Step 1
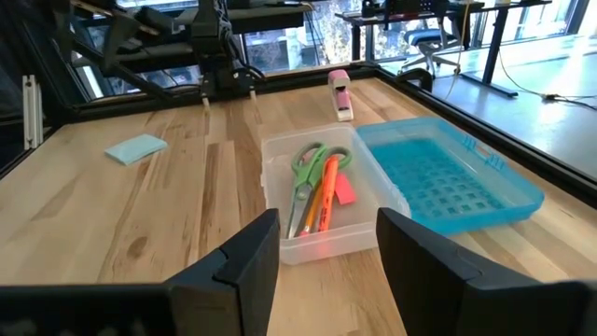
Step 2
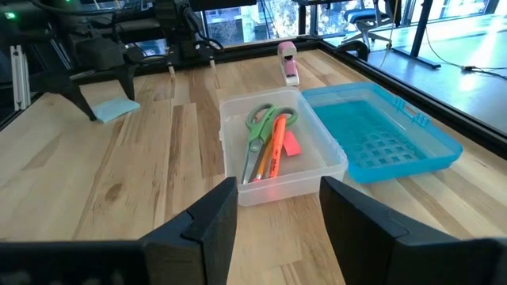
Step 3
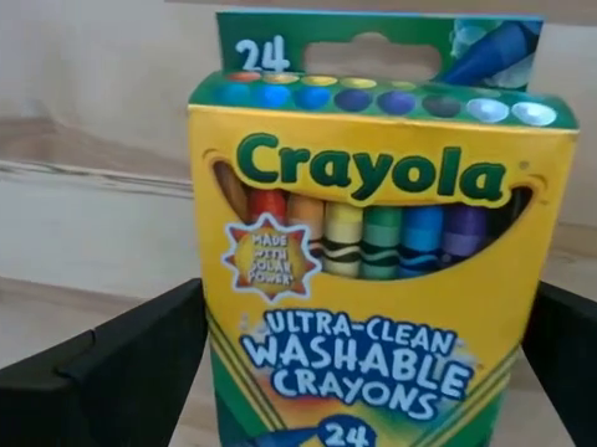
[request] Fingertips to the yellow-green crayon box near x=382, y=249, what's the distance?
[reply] roughly 1.1 inches
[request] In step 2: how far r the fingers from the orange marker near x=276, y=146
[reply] roughly 9.1 inches
